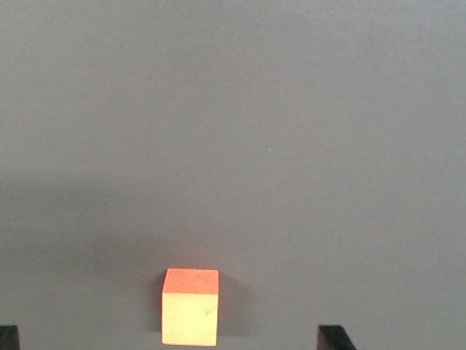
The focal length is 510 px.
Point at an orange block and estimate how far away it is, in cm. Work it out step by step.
Location: (190, 290)
Edge pixels: (190, 269), (190, 344)
Apparent size = 344 - 269 = 75 px
Physical size ≈ 8.1 cm
Depth = focal length × physical size / apparent size = 510 × 8.1 / 75 = 55.1 cm
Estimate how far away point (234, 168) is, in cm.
56.5
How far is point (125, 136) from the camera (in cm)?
56.2
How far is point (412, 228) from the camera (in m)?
0.57
